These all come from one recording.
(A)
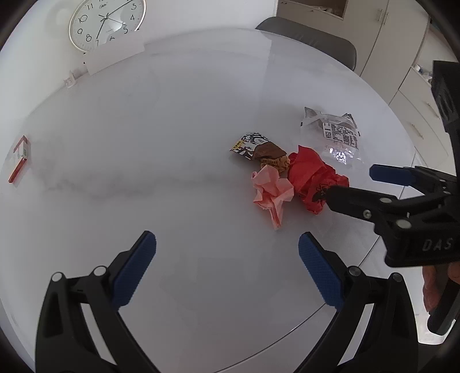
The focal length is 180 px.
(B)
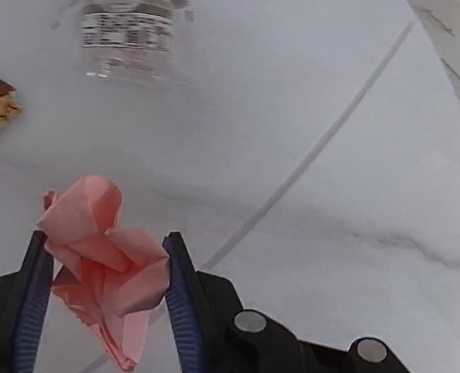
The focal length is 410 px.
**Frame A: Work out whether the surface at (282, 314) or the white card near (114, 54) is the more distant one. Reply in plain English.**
the white card near (114, 54)

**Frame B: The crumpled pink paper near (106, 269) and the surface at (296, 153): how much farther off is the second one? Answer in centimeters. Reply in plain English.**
17.5 centimeters farther.

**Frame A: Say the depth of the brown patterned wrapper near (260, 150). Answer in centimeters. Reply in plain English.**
About 18.1 centimeters.

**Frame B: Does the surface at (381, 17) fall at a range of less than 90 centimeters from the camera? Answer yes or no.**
yes

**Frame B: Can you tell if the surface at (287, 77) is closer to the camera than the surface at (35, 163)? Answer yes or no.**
no

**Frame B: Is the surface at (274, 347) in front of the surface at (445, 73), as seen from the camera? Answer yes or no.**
yes

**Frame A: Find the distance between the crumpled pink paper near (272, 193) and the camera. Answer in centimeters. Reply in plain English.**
It's 16.5 centimeters away.

